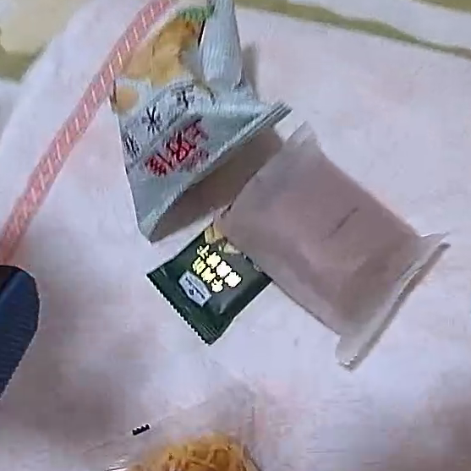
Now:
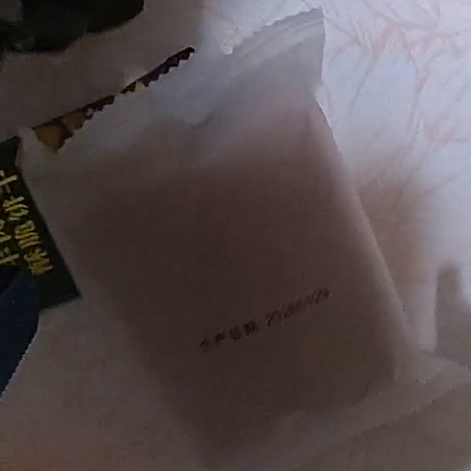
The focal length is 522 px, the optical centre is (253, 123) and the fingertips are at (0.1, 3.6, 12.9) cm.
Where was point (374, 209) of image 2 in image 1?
[372, 193]
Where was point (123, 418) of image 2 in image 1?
[305, 348]
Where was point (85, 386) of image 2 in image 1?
[277, 338]
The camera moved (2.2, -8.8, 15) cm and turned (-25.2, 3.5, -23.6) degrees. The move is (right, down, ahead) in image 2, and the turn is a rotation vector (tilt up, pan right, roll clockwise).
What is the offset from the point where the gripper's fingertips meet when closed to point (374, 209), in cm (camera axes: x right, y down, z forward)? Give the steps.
In image 1: (372, 193)
Lens distortion: small
Without the rotation = (372, 193) rotated by (25.2, -3.5, 23.6) degrees = (351, 2)
Disparity in y = 2 - 209 = -207 px
Pixels from centre = 2 - 123 = -121 px
Depth = (focal length * move down - pixels from centre * move ahead) / disparity = (522 * (-8.8) - (-121) * 15) / (-207) = (-4593.6 - (-1815)) / (-207) = -2778.6 / (-207) = 13.4 cm
Right of the camera = (x - centre x) * depth / focal length = (374 - 253) * 13.4 / 522 = 3.1 cm
Down from the camera = (y - centre y) * depth / focal length = (209 - 123) * 13.4 / 522 = 2.2 cm
From the fingertips = (right, down, depth) - fingertips = (3.1, 2.2, 13.4) - (0.1, 3.6, 12.9) = (3.0, -1.4, 0.5) cm
Is that point where the fingertips would close? maybe
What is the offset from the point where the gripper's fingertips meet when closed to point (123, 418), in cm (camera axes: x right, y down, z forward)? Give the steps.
In image 1: (305, 348)
Lens distortion: noticeable, but triangulation still works here
Without the rotation = (305, 348) rotated by (25.2, -3.5, 23.6) degrees = (229, 107)
Disparity in y = 107 - 418 = -311 px
Pixels from centre = 107 - 123 = -16 px
Depth = (focal length * move down - pixels from centre * move ahead) / disparity = (522 * (-8.8) - (-16) * 15) / (-311) = (-4593.6 - (-240)) / (-311) = -4353.6 / (-311) = 14.0 cm
Right of the camera ≈ -4.0 cm
Down from the camera ≈ 9.2 cm
From the fingertips = (right, down, depth) - fingertips = (-4.0, 9.2, 14.0) - (0.1, 3.6, 12.9) = (-4.1, 5.6, 1.1) cm
Is that point where the fingertips would close? no
